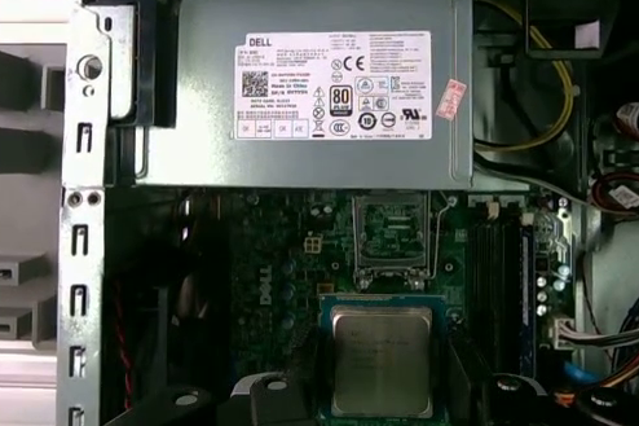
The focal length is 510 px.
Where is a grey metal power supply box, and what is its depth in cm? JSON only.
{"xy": [317, 87], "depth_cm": 20.1}
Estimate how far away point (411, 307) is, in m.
0.149
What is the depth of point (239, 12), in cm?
20.3
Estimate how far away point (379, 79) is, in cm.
20.0
